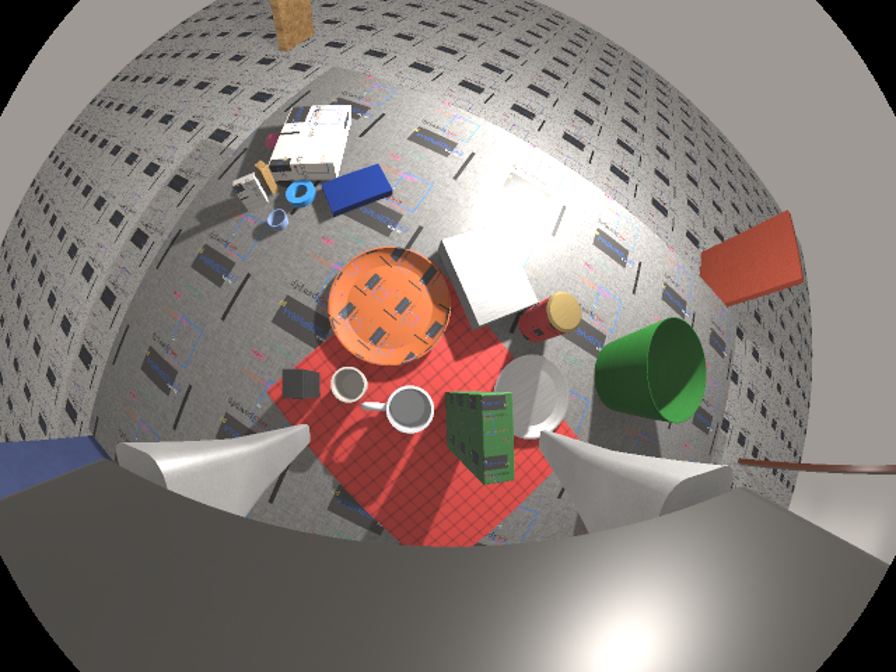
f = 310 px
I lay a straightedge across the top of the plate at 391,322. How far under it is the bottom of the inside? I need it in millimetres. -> Roughly 18 mm.
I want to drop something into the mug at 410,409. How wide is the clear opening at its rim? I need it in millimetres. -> Roughly 61 mm.
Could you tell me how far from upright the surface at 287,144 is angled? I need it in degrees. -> Roughly 90°.
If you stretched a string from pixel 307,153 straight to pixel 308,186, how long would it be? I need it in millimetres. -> Roughly 72 mm.
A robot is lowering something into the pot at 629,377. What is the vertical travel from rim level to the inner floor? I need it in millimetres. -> Roughly 164 mm.
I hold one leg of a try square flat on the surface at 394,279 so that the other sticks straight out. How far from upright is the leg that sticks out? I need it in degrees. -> Roughly 0°.
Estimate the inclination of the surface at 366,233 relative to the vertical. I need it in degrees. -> Roughly 90°.
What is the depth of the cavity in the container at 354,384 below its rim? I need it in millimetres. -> Roughly 70 mm.
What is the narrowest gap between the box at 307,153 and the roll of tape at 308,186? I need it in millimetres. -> Roughly 11 mm.
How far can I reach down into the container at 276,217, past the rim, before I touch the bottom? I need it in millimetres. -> Roughly 18 mm.
